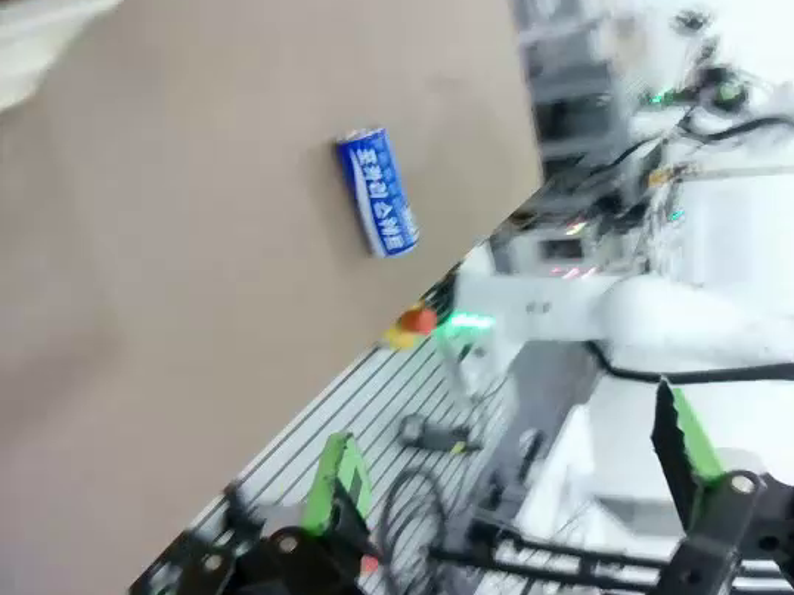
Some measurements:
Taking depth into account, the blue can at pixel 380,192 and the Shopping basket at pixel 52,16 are 388 mm apart.
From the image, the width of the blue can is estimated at 51 mm.
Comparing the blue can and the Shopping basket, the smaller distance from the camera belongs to the Shopping basket.
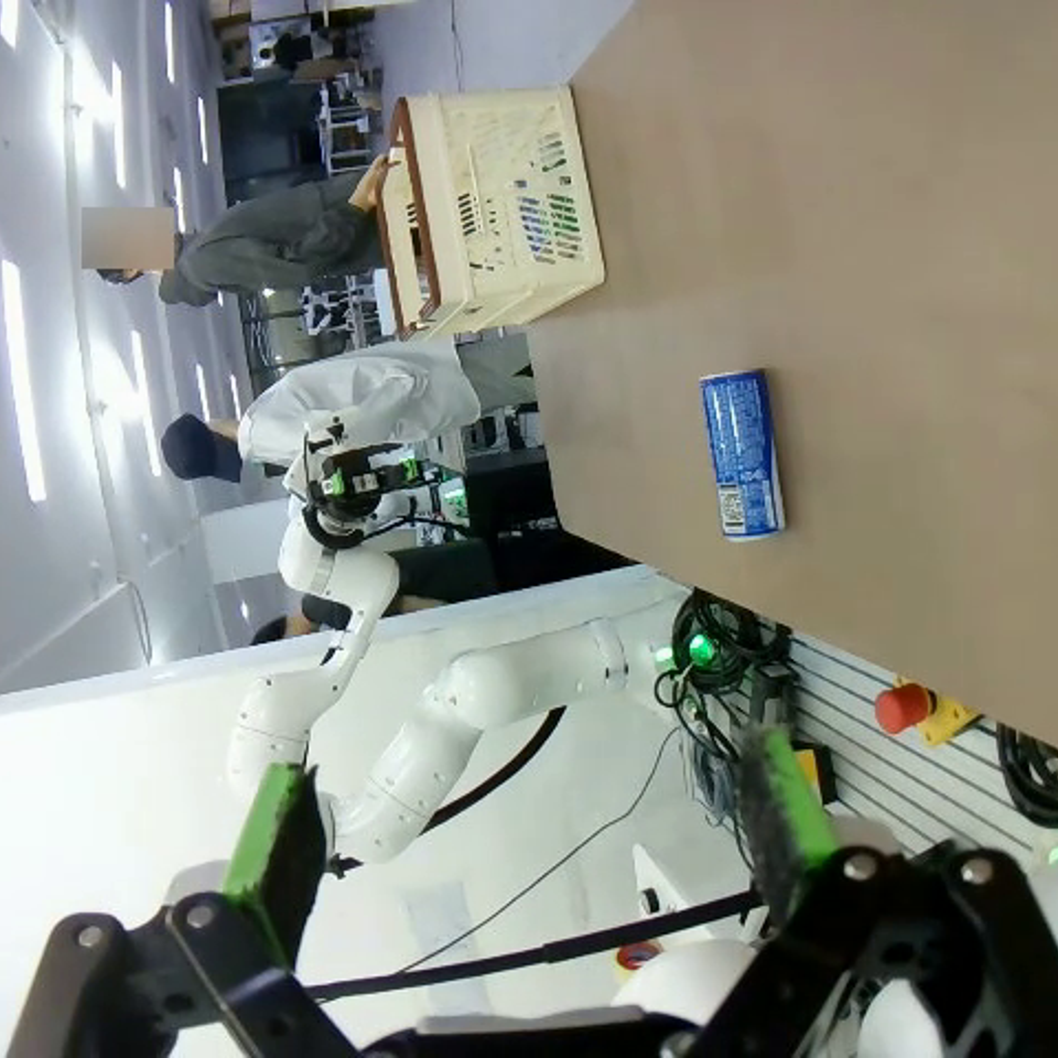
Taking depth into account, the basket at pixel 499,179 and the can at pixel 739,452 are 458 mm apart.
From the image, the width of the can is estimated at 52 mm.
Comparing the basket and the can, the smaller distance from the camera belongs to the can.
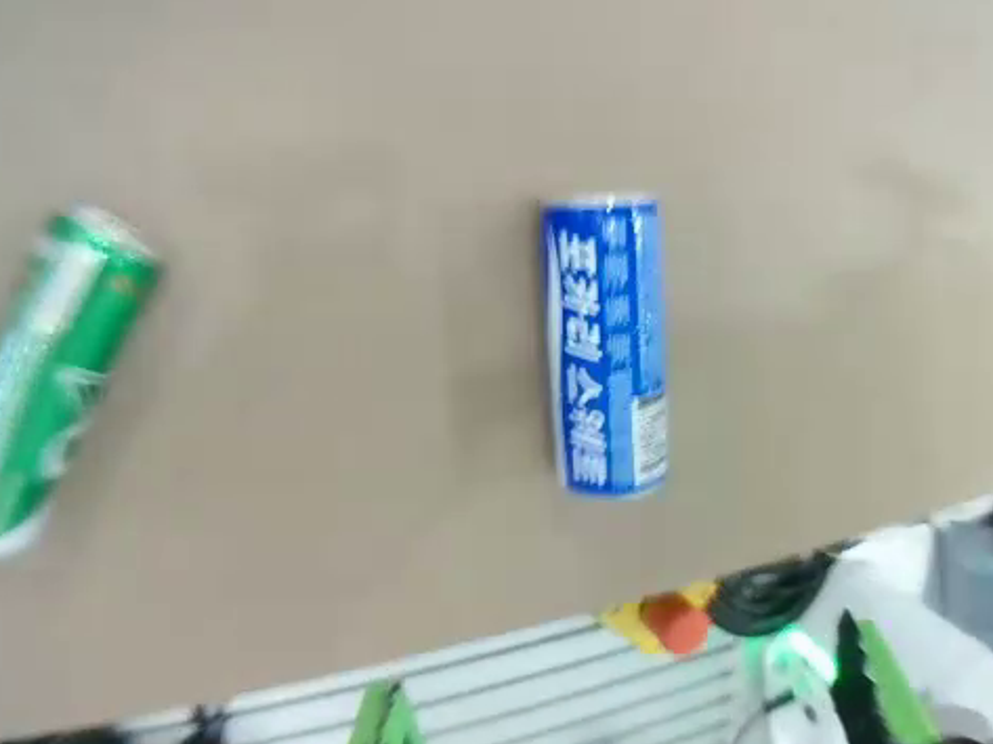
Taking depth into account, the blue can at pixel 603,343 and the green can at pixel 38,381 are 225 mm apart.
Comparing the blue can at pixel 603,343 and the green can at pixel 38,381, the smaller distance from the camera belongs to the green can.
